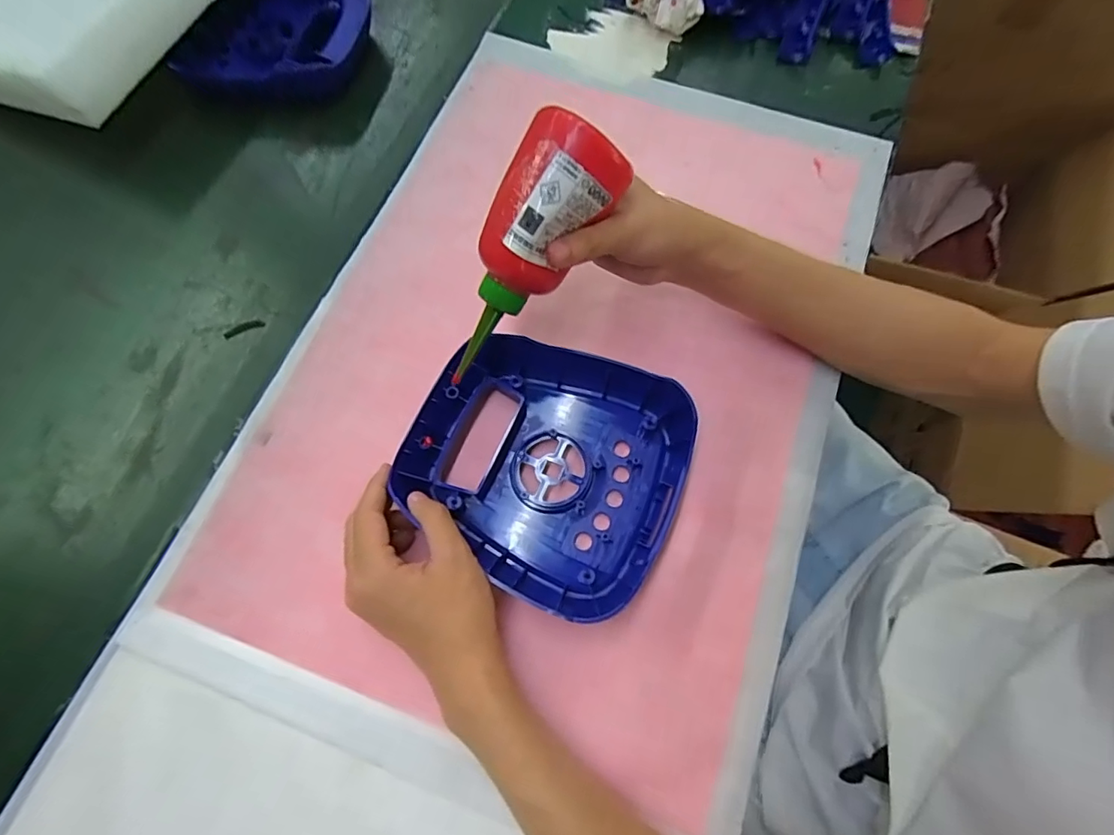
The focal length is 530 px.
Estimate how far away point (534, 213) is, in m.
0.297
